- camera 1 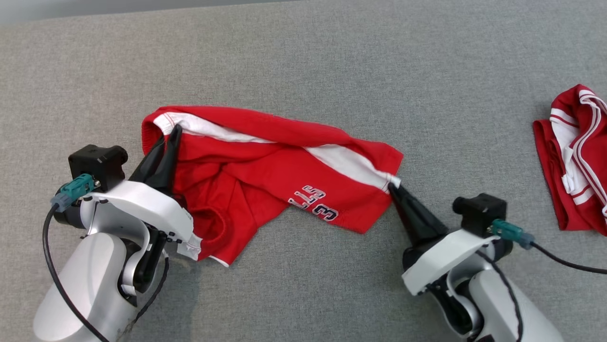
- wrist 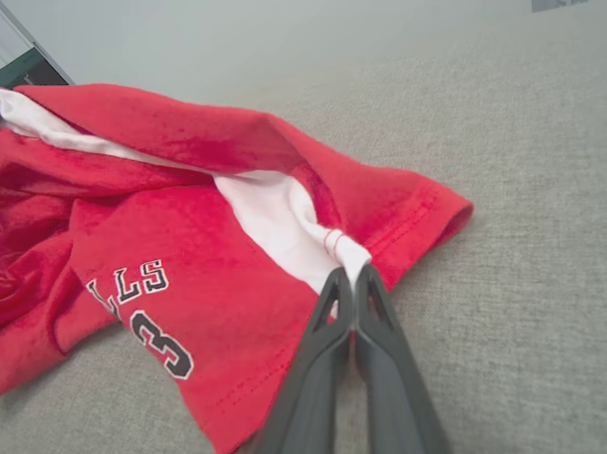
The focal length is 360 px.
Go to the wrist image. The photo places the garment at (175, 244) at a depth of 17.0 cm.
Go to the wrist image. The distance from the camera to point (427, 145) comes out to 17.6 cm.
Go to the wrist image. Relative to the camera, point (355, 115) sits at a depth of 24.2 cm.
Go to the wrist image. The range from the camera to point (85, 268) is 17.5 cm.
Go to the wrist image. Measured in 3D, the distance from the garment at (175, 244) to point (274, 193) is 5.1 cm.
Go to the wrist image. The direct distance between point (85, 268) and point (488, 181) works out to 18.3 cm.
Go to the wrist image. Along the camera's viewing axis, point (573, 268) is 9.8 cm out.
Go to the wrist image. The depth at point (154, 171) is 20.2 cm.
